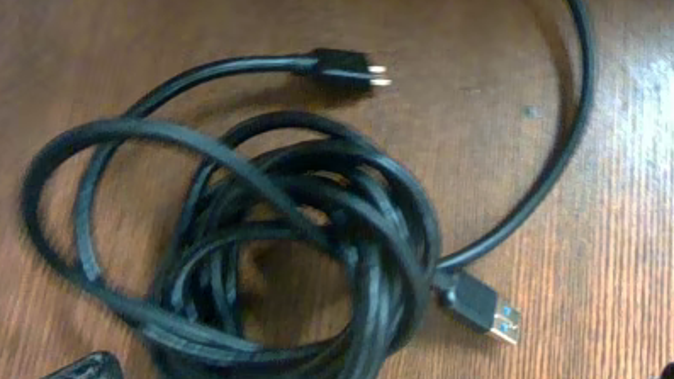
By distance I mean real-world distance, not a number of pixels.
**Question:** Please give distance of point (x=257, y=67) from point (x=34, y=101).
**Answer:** It's about 8.4cm.

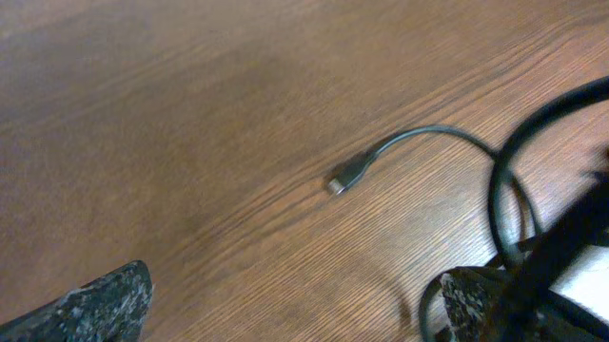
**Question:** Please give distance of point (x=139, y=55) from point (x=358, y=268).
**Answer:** It's about 25.4cm.

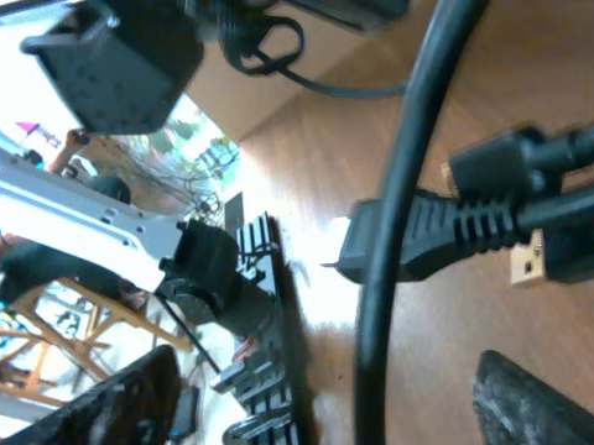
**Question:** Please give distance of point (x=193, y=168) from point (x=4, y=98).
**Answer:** It's about 258.6cm.

